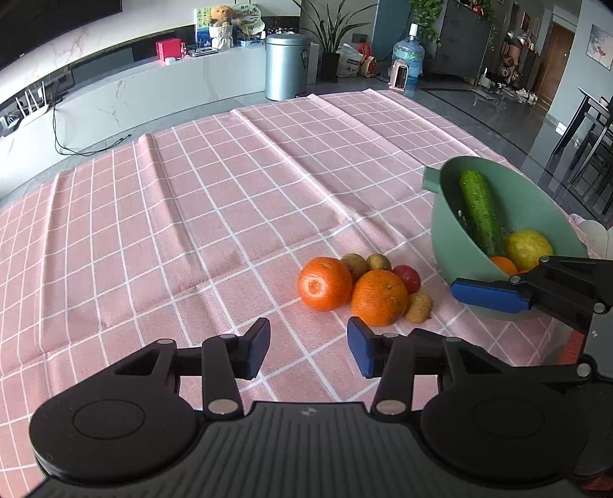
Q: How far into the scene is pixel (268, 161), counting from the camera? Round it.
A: approx. 37cm
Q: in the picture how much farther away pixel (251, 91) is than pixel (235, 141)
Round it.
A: approx. 114cm
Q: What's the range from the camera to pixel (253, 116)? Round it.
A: approx. 46cm
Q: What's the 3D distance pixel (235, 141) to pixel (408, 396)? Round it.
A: approx. 42cm
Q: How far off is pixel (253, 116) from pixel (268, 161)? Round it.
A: approx. 15cm
